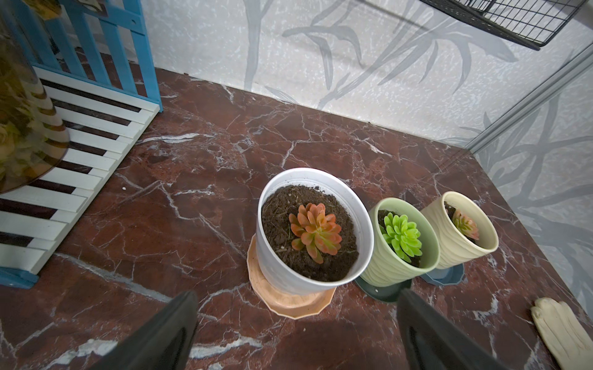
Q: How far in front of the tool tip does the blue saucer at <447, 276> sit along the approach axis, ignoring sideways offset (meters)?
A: 0.208m.
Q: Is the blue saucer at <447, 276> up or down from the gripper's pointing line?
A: Down.
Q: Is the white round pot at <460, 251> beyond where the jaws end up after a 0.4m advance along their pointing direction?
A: Nope.
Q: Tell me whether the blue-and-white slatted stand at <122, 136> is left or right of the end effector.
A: Left.
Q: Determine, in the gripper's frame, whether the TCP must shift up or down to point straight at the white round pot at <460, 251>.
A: Down.
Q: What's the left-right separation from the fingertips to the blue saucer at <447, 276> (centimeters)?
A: Right by 28.4cm.
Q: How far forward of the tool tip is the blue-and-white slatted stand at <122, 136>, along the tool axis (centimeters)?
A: 24.9cm.
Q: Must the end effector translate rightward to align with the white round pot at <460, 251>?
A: Yep.
